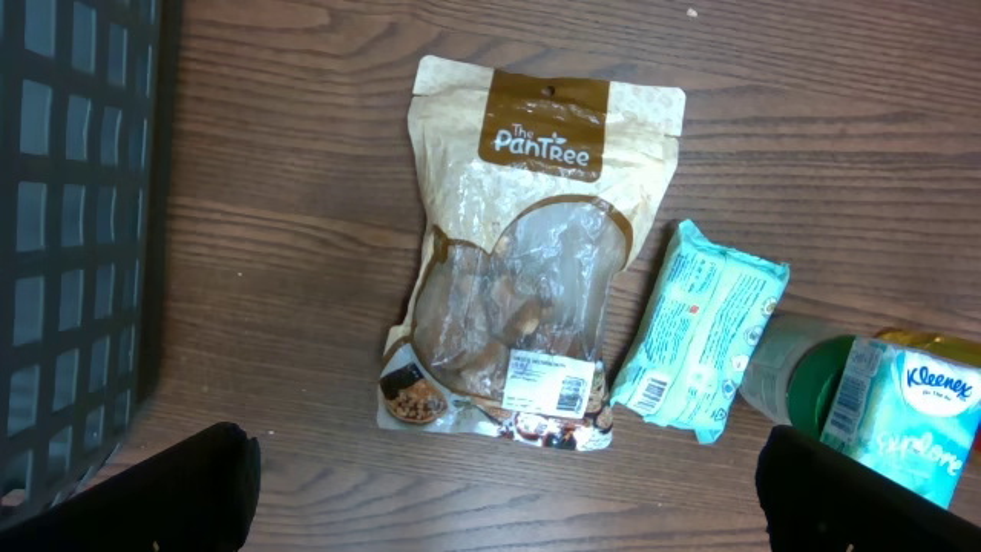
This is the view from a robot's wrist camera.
Input: To make the snack pouch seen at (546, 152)'s bounding box enclose the bottle seen at (794, 368) as well, do you extend it on the left or right side?
Output: right
Input: A caption banner slides in from one edge of the photo. From which edge, top or bottom, must it come to cover the snack pouch before the bottle seen at (794, 368)?
Output: top
Input: Would a right-to-left scan of this photo reach the bottle seen at (794, 368) before the snack pouch?
Output: yes
